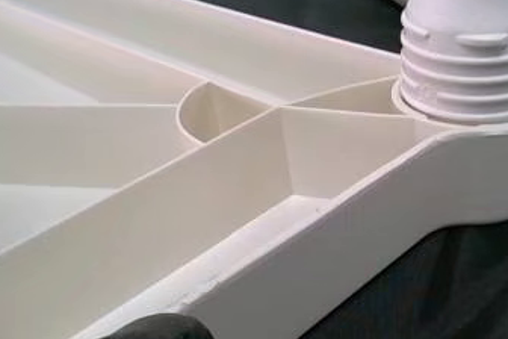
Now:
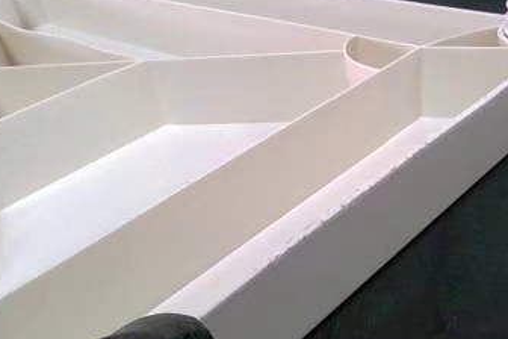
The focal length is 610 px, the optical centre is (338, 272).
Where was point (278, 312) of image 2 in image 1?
out of view
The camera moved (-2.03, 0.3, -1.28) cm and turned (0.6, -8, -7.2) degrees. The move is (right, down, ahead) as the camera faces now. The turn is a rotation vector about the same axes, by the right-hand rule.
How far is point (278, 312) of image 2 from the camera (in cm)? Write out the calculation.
Same point in image 1: out of view, so can't triangulate
Estimated depth ≈ 15.5 cm
